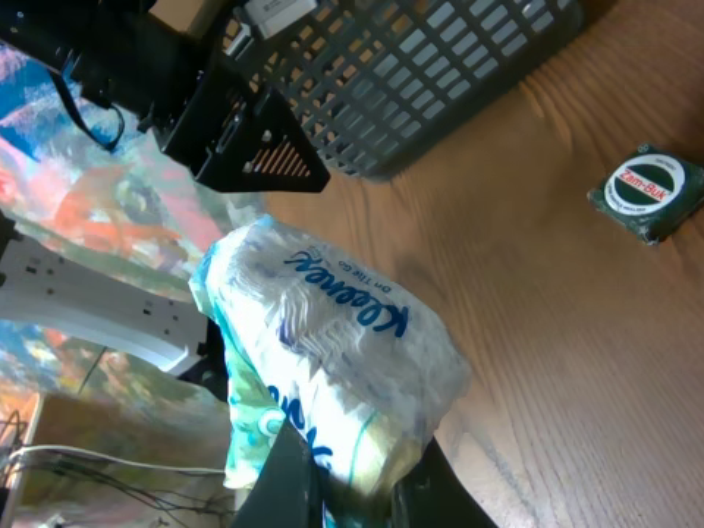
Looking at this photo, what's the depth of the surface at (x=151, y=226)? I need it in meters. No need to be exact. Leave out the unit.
1.09
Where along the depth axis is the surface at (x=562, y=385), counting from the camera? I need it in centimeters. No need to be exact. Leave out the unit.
39
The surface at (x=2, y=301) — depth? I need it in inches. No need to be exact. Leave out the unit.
15
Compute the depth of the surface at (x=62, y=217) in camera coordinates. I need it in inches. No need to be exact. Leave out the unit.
40
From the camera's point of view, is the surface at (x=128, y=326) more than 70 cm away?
nope
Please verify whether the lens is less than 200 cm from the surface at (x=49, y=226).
yep
